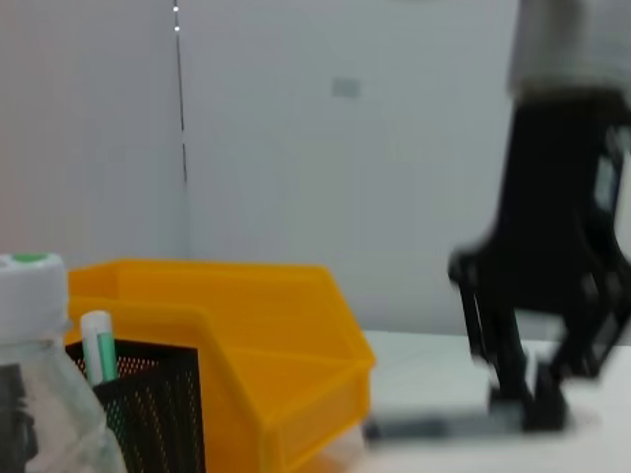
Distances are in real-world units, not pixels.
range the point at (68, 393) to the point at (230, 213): 73.5 cm
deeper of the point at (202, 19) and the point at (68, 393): the point at (202, 19)
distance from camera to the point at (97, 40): 77.4 cm
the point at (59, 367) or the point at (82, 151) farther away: the point at (82, 151)
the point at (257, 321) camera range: 56.7 cm
